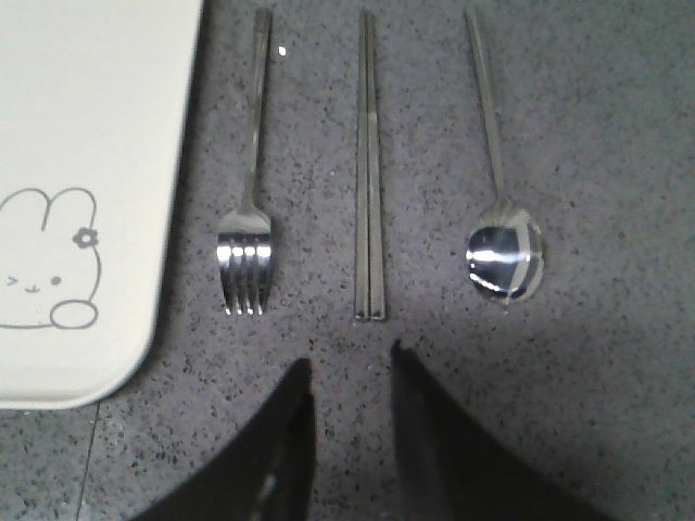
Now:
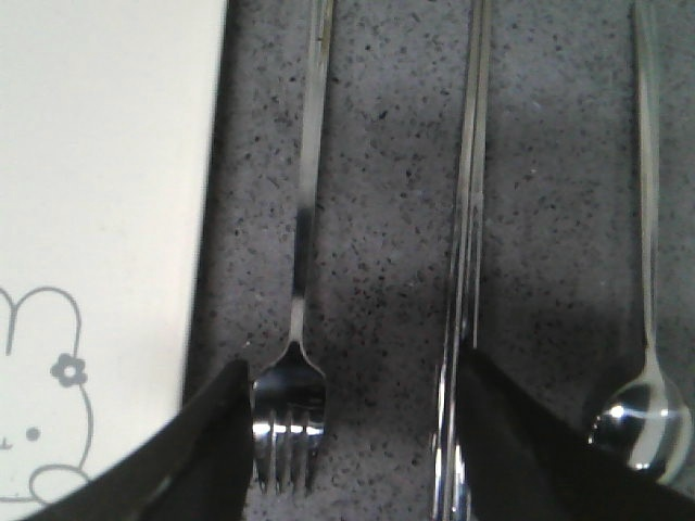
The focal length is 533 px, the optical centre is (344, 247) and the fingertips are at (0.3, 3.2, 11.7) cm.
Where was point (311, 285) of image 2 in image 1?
[261, 178]
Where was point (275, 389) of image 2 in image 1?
[234, 231]
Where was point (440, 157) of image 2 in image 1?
[346, 98]
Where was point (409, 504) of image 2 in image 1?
[341, 314]
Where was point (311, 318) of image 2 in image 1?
[261, 199]
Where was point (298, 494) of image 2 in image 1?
[255, 312]
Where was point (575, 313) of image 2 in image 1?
[450, 183]
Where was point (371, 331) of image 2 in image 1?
[305, 204]
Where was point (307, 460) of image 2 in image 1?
[259, 280]
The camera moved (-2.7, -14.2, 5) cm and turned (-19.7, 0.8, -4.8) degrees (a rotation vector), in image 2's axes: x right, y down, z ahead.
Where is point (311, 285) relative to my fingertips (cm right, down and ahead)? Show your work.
Same point in image 1: (261, 178)
Lens distortion: small
Without the rotation = (261, 178) rotated by (19.7, -0.8, 4.8) degrees = (258, -34)
Disparity in y = -34 − 285 = -319 px
Pixels from centre = -34 − 247 = -281 px
Depth = (focal length × move down − pixels from centre × move ahead) ÷ disparity = (533 × (-14.2) − (-281) × 5) ÷ (-319) = (-7568.6 − (-1405)) ÷ (-319) = -6163.6 ÷ (-319) = 19.3 cm
Right of the camera = (x − centre x) × depth ÷ focal length = (311 − 344) × 19.3 ÷ 533 = -1.2 cm
Down from the camera = (y − centre y) × depth ÷ focal length = (285 − 247) × 19.3 ÷ 533 = 1.4 cm
From the fingertips = (right, down, depth) − fingertips = (-1.2, 1.4, 19.3) − (0.3, 3.2, 11.7) = (-1.5, -1.8, 7.6) cm
Between the fingers? no
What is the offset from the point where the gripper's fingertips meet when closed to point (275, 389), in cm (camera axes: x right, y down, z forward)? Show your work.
Same point in image 1: (234, 231)
Lens distortion: small
Without the rotation = (234, 231) rotated by (19.7, -0.8, 4.8) degrees = (227, 27)
Disparity in y = 27 − 389 = -362 px
Pixels from centre = 27 − 247 = -220 px
Depth = (focal length × move down − pixels from centre × move ahead) ÷ disparity = (533 × (-14.2) − (-220) × 5) ÷ (-362) = (-7568.6 − (-1100)) ÷ (-362) = -6468.6 ÷ (-362) = 17.9 cm
Right of the camera = (x − centre x) × depth ÷ focal length = (275 − 344) × 17.9 ÷ 533 = -2.3 cm
Down from the camera = (y − centre y) × depth ÷ focal length = (389 − 247) × 17.9 ÷ 533 = 4.8 cm
From the fingertips = (right, down, depth) − fingertips = (-2.3, 4.8, 17.9) − (0.3, 3.2, 11.7) = (-2.6, 1.6, 6.2) cm
Between the fingers? no
